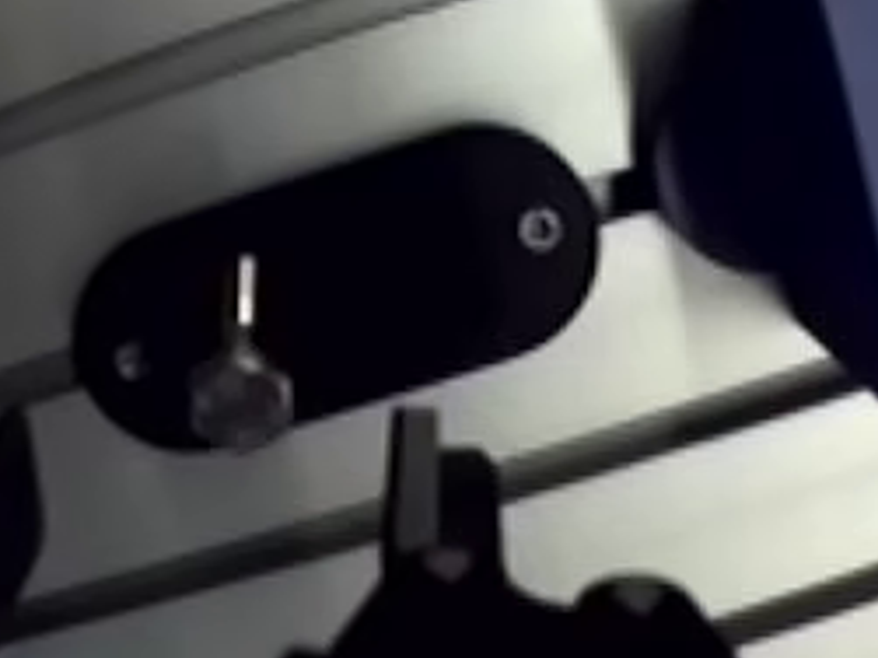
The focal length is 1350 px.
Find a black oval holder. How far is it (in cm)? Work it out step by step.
Location: (425, 246)
Opposite edges: (77, 377), (592, 205)
Size in the image = √((592 - 77)² + (377 - 205)²) = 543 px
True size ≈ 10.4 cm
Distance from the camera = focal length × true size / size in the image = 1350 × 10.4 / 543 = 25.9 cm
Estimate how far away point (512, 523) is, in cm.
27.6
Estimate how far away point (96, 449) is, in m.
0.269
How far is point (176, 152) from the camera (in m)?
0.255
